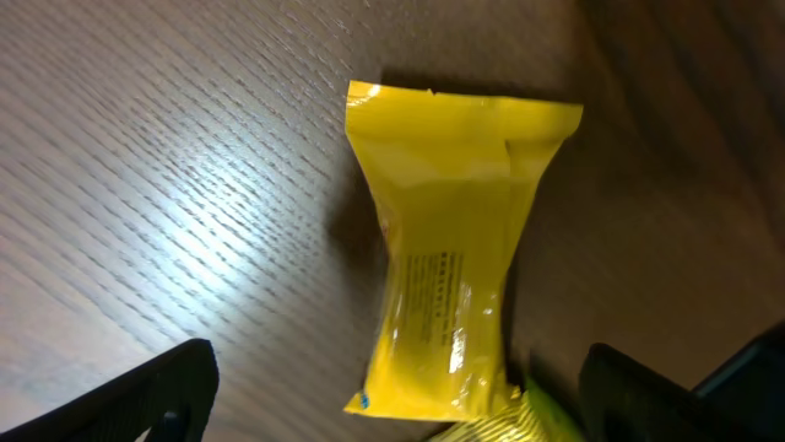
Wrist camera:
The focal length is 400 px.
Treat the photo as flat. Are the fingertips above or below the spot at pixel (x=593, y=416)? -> In the photo, the fingertips are above the spot at pixel (x=593, y=416).
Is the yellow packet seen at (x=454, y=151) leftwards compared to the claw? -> No.
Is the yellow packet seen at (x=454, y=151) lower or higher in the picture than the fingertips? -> In the picture, the yellow packet seen at (x=454, y=151) appears higher than the fingertips.
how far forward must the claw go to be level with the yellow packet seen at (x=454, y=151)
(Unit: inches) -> Approx. 1.5 inches.
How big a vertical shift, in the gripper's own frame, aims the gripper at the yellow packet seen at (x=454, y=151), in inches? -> Target offset 1.6 inches up.
